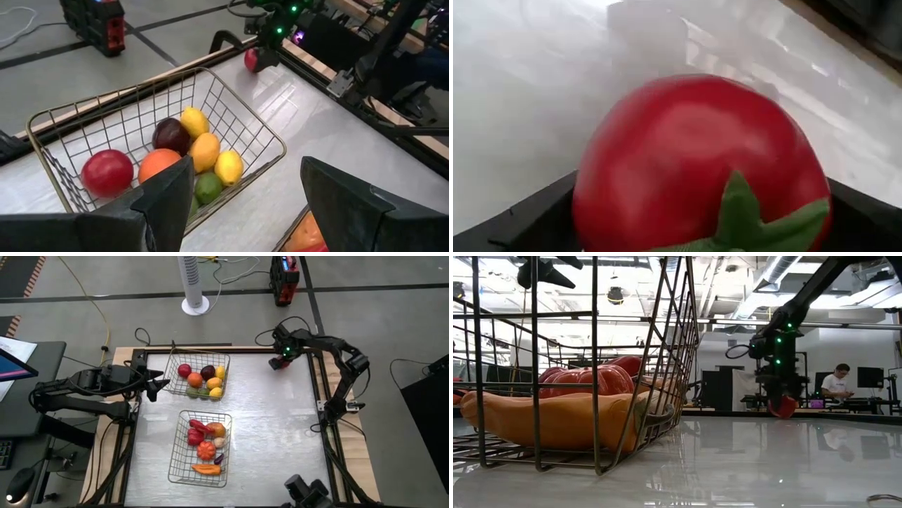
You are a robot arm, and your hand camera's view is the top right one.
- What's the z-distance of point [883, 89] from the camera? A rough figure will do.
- 0.14 m
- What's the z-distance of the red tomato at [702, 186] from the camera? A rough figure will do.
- 0.06 m
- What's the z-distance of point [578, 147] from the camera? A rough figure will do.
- 0.13 m
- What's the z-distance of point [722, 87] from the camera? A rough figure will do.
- 0.07 m
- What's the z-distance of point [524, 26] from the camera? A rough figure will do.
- 0.11 m
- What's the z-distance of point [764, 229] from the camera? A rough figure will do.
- 0.06 m
